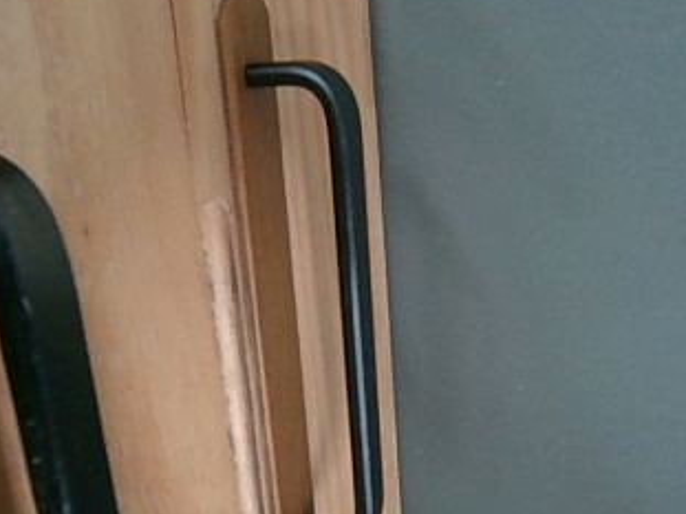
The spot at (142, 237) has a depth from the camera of 21.3 cm.
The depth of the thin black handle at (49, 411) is 13.0 cm.
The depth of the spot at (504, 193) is 38.2 cm.
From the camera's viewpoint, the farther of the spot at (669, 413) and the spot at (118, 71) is the spot at (669, 413).
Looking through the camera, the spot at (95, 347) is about 19.4 cm away.
